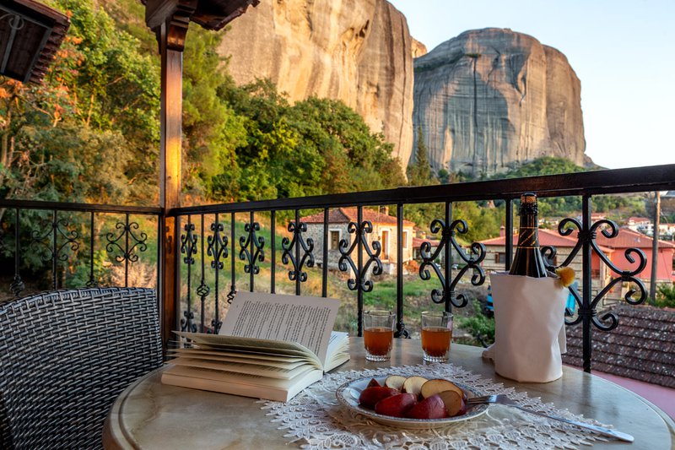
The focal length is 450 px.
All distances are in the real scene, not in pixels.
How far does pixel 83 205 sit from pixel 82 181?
19.9 ft

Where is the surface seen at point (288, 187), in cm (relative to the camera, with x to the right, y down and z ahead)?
(-160, -125, 1473)

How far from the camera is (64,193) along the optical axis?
7480 millimetres

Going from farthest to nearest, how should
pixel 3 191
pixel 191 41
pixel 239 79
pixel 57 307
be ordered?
pixel 239 79 > pixel 191 41 > pixel 3 191 > pixel 57 307

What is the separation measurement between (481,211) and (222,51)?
1431cm

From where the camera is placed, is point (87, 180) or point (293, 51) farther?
point (293, 51)

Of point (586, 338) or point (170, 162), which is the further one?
point (170, 162)

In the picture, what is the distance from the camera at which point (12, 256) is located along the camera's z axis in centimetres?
670

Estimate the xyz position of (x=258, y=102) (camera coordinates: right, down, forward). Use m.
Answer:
(-2.57, -3.98, 14.55)

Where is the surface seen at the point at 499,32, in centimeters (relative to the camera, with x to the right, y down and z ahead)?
(1130, -1346, 3128)

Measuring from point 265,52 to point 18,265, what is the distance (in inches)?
560

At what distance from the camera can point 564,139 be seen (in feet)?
106

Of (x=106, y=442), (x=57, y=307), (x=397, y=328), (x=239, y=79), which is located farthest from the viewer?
(x=239, y=79)

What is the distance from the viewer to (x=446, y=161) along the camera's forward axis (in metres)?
29.8

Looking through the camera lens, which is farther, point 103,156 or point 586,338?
point 103,156

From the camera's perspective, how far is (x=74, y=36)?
23.9 ft

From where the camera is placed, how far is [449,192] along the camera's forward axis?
1148 millimetres

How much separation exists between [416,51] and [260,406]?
3595cm

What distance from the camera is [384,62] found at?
21.4 m

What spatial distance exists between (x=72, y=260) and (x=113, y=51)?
4103mm

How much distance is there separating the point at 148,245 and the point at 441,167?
24220 mm

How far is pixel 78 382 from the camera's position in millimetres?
836

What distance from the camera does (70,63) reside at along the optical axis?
288 inches
